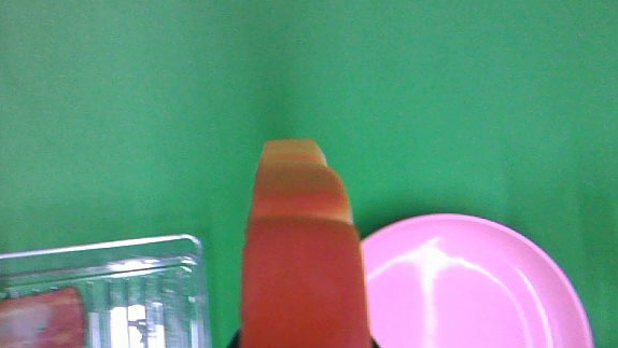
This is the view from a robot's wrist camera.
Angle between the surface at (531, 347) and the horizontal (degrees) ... 19°
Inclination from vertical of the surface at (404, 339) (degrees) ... 87°
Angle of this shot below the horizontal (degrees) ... 75°
